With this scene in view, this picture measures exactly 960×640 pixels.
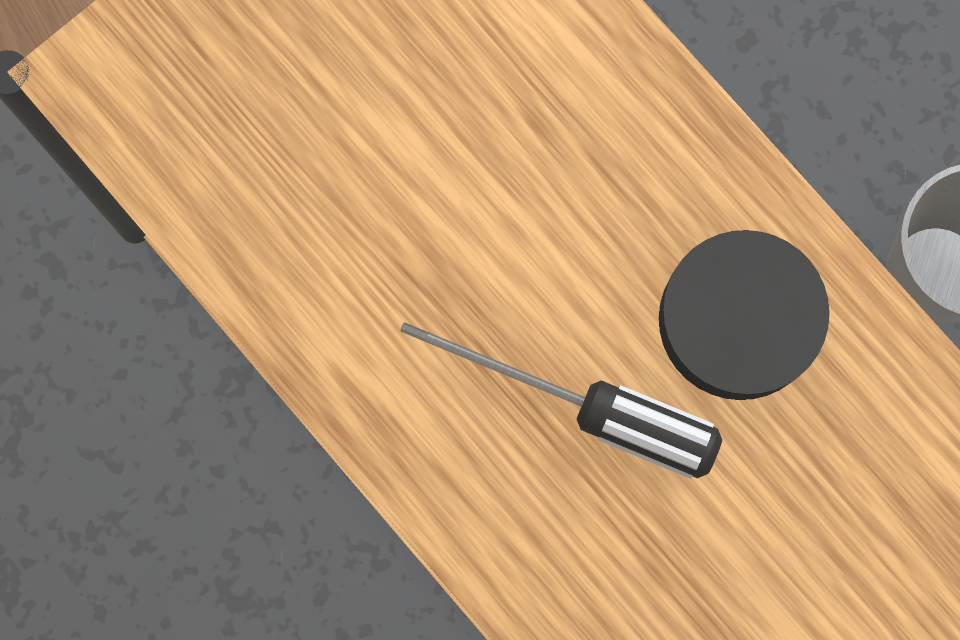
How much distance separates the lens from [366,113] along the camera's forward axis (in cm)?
77.5

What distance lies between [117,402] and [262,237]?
32.2 cm

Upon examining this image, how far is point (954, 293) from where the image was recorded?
1.070 meters

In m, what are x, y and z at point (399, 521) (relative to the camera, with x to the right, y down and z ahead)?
(-0.030, 0.074, 0.752)

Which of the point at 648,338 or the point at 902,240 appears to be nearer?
the point at 648,338

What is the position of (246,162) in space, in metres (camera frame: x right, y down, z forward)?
(-0.088, -0.059, 0.772)

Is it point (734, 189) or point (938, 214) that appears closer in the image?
point (734, 189)

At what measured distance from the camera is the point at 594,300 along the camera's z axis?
30.11 inches

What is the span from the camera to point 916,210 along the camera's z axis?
101.4 centimetres

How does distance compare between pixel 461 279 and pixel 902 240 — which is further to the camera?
pixel 902 240

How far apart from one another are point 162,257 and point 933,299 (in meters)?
0.392

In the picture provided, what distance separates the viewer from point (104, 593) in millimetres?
1048

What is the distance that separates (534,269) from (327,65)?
111 mm

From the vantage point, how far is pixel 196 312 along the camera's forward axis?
107.0 centimetres

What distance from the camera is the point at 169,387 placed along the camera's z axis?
106.4cm

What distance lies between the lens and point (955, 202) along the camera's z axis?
1034 millimetres

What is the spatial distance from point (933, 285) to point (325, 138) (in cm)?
42.1
